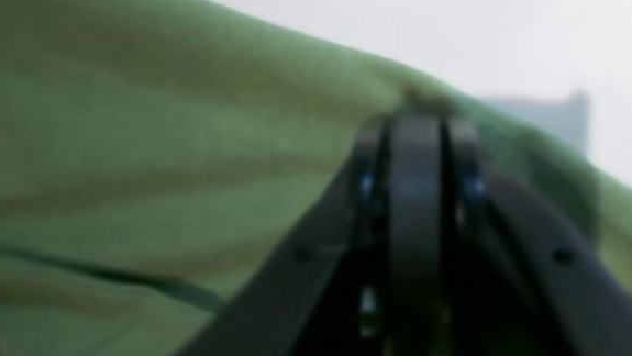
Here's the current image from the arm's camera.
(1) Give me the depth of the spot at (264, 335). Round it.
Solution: 7 centimeters.
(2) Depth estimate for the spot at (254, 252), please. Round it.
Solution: 14 centimeters.
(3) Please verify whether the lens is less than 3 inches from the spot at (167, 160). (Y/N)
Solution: N.
